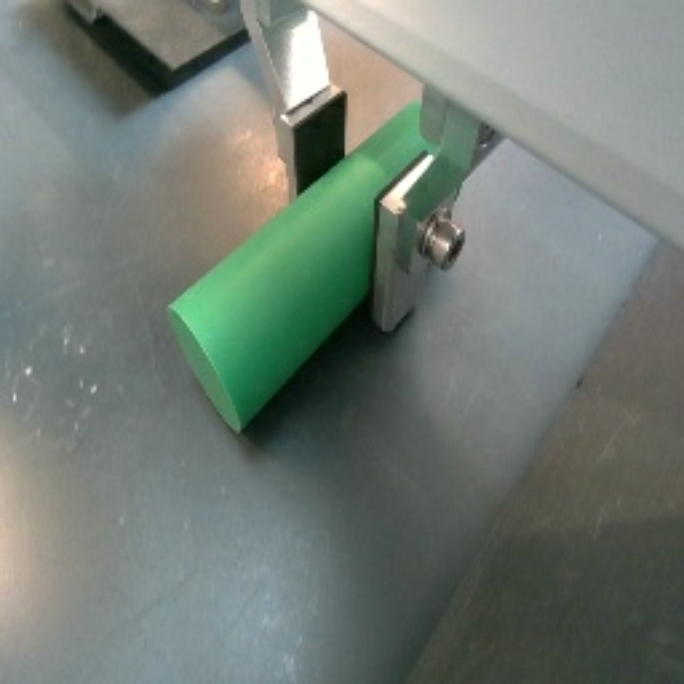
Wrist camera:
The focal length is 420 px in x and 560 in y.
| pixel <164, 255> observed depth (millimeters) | 159 |
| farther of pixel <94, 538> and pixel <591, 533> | pixel <94, 538> |
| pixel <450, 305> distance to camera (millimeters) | 149 |
